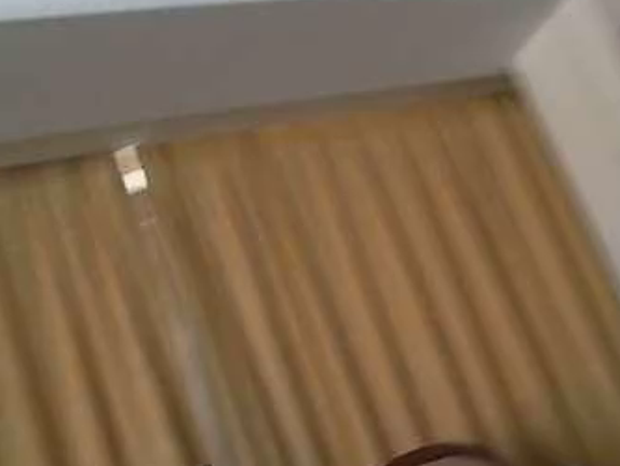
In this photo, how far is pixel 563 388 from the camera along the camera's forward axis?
6.232 feet

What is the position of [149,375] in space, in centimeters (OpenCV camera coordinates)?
(-36.7, 33.0, 168.8)

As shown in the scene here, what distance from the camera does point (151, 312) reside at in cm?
175.5

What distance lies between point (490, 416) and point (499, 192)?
2.146ft

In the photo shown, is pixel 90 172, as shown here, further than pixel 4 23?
Yes

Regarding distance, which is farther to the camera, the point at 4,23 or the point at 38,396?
the point at 38,396

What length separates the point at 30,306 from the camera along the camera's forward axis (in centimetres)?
172.7

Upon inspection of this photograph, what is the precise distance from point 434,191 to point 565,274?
0.436 meters

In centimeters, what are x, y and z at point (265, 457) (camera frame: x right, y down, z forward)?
(-10.1, 50.9, 162.8)

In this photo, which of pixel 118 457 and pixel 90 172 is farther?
pixel 90 172

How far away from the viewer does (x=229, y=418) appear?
5.420 feet

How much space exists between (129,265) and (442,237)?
2.731 ft

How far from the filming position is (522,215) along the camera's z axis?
6.872 ft

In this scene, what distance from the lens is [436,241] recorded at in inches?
79.36

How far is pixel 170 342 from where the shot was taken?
5.653ft

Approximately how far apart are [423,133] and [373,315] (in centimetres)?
59.2

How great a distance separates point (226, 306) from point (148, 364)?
0.227 meters

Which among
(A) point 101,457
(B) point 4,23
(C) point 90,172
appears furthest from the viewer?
(C) point 90,172

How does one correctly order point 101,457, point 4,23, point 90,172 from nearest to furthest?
point 4,23 < point 101,457 < point 90,172

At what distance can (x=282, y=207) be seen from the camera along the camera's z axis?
1940mm

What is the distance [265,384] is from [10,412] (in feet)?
1.841

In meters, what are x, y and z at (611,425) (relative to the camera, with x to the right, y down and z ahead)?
(0.806, 0.514, 1.875)

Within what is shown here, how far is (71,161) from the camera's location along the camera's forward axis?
6.264ft
